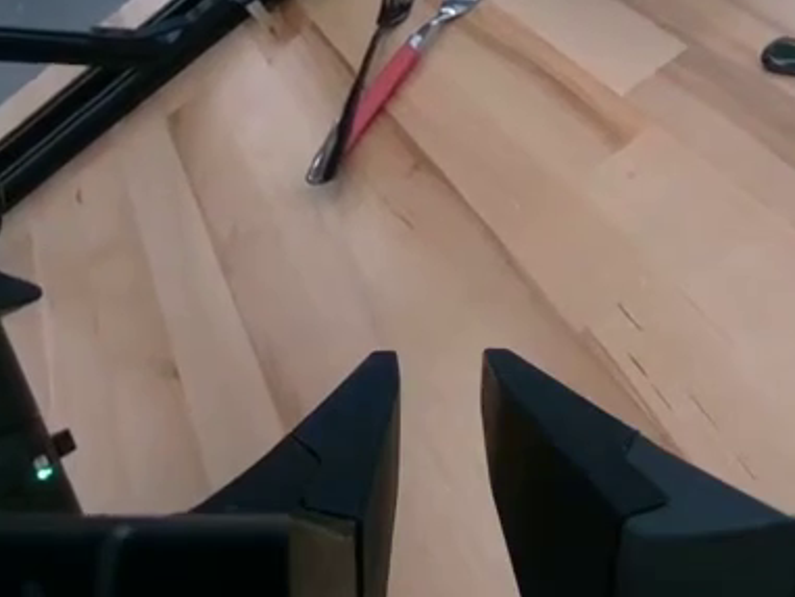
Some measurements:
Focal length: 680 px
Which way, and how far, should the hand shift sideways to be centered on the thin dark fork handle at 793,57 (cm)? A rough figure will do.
That's 17 cm right.
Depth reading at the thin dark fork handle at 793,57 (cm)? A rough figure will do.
Depth: 30 cm.
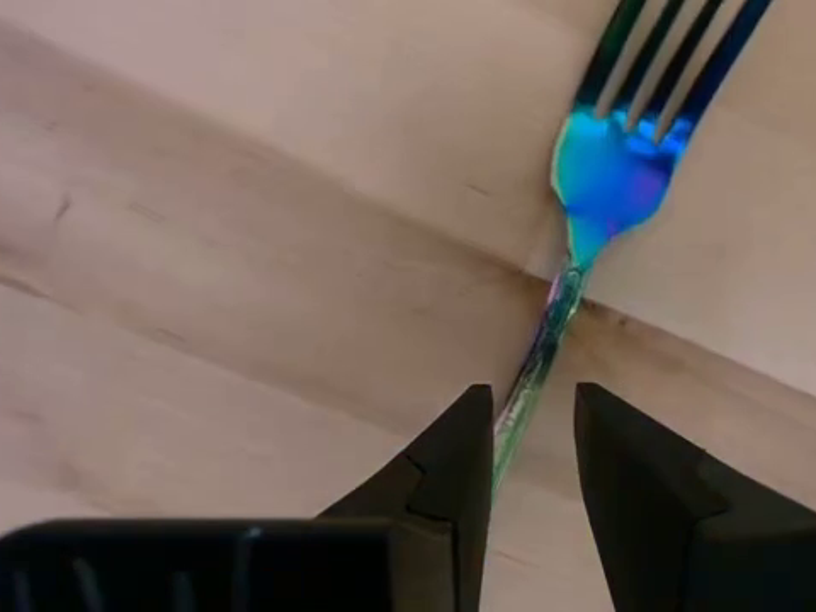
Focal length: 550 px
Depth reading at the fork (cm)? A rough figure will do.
Depth: 10 cm.
